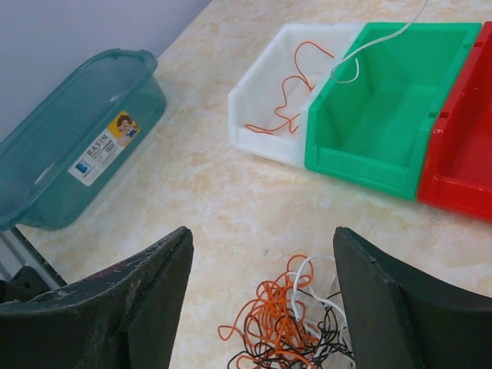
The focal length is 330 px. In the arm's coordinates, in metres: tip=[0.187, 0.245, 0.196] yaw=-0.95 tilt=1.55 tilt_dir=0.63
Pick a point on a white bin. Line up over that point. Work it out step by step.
White bin: pixel (255, 98)
Spot straight below the gripper: (349, 336)
Gap right in the image ≈ -0.069 m
Gap up in the image ≈ 0.287 m
Image right, in the arm's axes = (cos(yaw), sin(yaw)) = (cos(-0.95), sin(-0.95)) = (0.582, -0.813)
Image up, in the arm's axes = (-sin(yaw), cos(yaw)) = (0.813, 0.582)
Move = gap right × image right + gap up × image up = -0.069 × (0.582, -0.813) + 0.287 × (0.813, 0.582) = (0.193, 0.223) m
Target = tip + move = (0.187, 0.245) + (0.193, 0.223) = (0.380, 0.468) m
Distance to move = √(0.193² + 0.223²) = 0.295 m
Lined up to begin with (within 0.02 m)? 0.295 ≥ 0.02, so no
